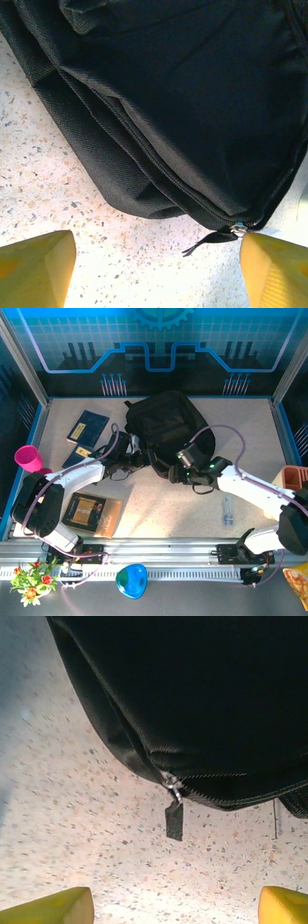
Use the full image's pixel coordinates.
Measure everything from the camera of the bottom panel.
Quick one: is the backpack located at (244,696) leftward of the tool tip? Write 1 for yes and 0 for no.
0
Let me know the depth of the backpack located at (244,696).
13.9 cm
